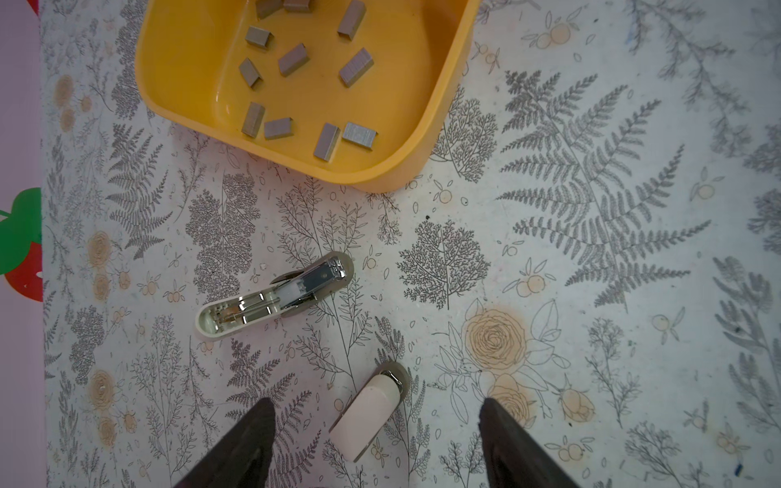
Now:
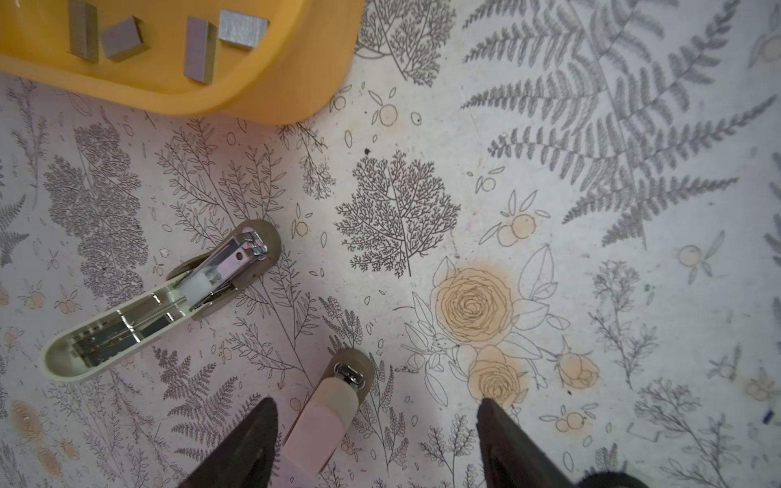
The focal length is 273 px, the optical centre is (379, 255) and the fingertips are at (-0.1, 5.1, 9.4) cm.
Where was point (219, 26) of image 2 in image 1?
[344, 130]
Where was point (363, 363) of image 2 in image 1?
[404, 374]
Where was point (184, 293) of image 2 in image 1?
[278, 295]
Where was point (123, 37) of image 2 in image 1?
[279, 127]
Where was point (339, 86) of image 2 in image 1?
[415, 174]
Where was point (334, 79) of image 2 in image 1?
[414, 171]
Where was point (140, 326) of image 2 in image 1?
[248, 313]
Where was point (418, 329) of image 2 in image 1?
[449, 352]
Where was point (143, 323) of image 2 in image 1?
[250, 311]
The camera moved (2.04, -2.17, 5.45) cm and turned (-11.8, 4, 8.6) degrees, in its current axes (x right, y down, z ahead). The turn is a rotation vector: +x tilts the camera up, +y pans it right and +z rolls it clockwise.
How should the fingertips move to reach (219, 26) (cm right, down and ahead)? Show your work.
Match in image 1: (344, 130)
Lens distortion: small
Corrected for the turn = (344, 130) rotated by (11.8, -4, -8.6) degrees = (293, 61)
Shift in x = 293 - 219 = 74 px
Pixels from centre = 293 - 379 = -86 px
Depth = (focal length * move right - pixels from centre * move ahead) / shift = (273 * 2.04 - (-86) * 5.45) / 74 = (556.92 - (-468.7)) / 74 = 1025.62 / 74 = 13.9 cm
Right of the camera: about -8.2 cm
Down from the camera: about -11.0 cm
From the fingertips = (right, down, depth) - fingertips = (-8.2, -11.0, 13.9) - (-0.1, 5.1, 9.4) = (-8.1, -16.1, 4.5) cm
Between the fingers? no
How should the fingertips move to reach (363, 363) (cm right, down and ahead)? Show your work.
Match in image 1: (404, 374)
Lens distortion: small
Corrected for the turn = (404, 374) rotated by (11.8, -4, -8.6) degrees = (396, 308)
Shift in y = 308 - 363 = -55 px
Pixels from centre = 308 - 255 = 53 px
Depth = (focal length * move down - pixels from centre * move ahead) / shift = (273 * (-2.17) - 53 * 5.45) / (-55) = (-592.41 - 288.85) / (-55) = -881.26 / (-55) = 16.0 cm
Right of the camera: about -0.9 cm
Down from the camera: about 5.9 cm
From the fingertips = (right, down, depth) - fingertips = (-0.9, 5.9, 16.0) - (-0.1, 5.1, 9.4) = (-0.8, 0.8, 6.6) cm
Between the fingers? no
